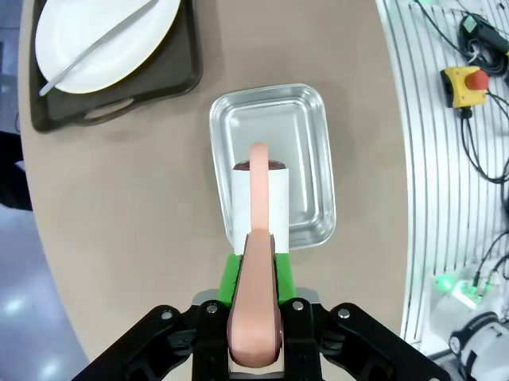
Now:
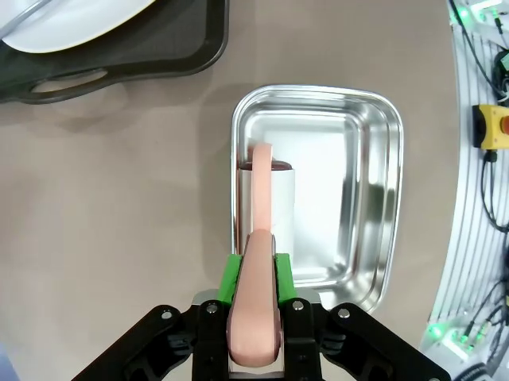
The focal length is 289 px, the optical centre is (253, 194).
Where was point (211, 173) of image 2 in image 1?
[208, 155]
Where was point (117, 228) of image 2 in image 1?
[152, 201]
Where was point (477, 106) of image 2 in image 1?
[444, 71]
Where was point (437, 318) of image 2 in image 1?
[444, 271]
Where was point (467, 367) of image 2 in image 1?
[475, 316]
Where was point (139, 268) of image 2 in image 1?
[169, 227]
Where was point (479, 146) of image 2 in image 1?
[451, 106]
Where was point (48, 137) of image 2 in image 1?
[99, 147]
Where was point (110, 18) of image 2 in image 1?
[128, 66]
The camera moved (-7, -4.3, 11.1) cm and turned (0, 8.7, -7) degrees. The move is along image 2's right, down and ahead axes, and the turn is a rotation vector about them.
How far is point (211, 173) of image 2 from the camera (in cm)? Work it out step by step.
Same point in image 1: (208, 155)
Lens distortion: small
Without the rotation = (208, 155) rotated by (0, -8.7, 7) degrees = (167, 146)
Parallax in x = 167 - 211 = -44 px
Pixels from centre = 167 - 253 = -86 px
Depth = (focal length * move right - pixels from centre * move ahead) / parallax = (289 * (-7) - (-86) * 11.1) / (-44) = (-2023 - (-954.6)) / (-44) = -1068.4 / (-44) = 24.3 cm
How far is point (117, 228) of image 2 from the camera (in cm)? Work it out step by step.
Same point in image 1: (152, 201)
Lens distortion: too large to triangulate
Depth: about 24.4 cm
